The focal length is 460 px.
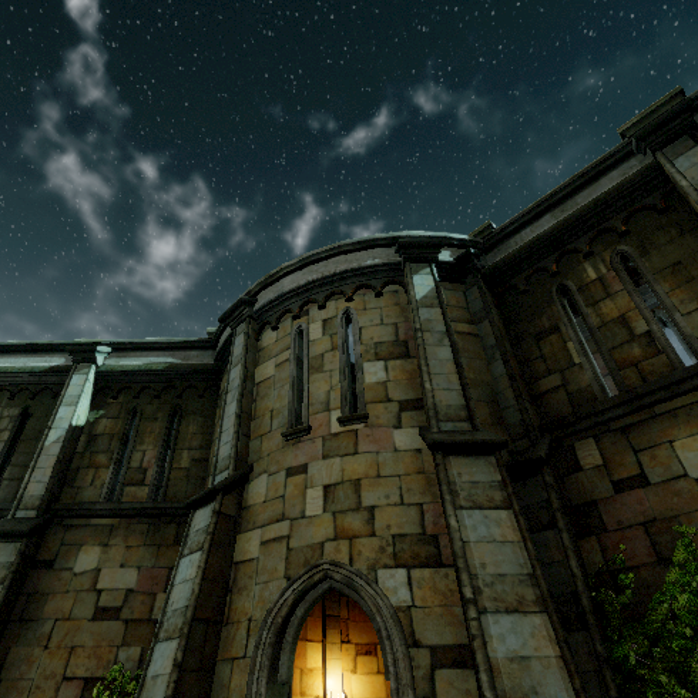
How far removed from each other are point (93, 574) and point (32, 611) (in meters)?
1.10

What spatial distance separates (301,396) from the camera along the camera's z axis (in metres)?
8.30

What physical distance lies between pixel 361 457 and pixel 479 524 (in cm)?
202

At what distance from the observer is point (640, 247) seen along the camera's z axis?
7718mm

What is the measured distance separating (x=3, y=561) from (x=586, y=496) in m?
9.60

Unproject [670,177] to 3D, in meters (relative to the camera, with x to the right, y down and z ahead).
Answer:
(4.97, -2.64, 7.76)

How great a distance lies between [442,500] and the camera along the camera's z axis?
6.14 metres

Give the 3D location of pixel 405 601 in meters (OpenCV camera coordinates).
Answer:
(0.66, 3.05, 5.34)

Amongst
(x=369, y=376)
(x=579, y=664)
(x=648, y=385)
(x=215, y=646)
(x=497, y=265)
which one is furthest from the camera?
(x=497, y=265)

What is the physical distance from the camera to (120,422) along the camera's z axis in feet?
33.6

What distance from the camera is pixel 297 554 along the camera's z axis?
610cm

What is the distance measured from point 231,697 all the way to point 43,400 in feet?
27.9

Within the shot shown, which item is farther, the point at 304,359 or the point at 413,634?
the point at 304,359

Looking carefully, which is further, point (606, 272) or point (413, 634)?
point (606, 272)

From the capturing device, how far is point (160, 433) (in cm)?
1008

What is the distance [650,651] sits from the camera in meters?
4.84

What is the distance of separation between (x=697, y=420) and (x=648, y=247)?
9.85ft

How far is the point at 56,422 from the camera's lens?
9668 millimetres

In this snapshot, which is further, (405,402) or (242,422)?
(242,422)

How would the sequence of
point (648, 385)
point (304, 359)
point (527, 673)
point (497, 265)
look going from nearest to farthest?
1. point (527, 673)
2. point (648, 385)
3. point (304, 359)
4. point (497, 265)

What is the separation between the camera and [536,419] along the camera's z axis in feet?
24.1

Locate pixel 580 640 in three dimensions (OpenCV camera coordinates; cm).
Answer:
(250, 318, 496)

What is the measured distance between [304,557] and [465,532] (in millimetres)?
2209
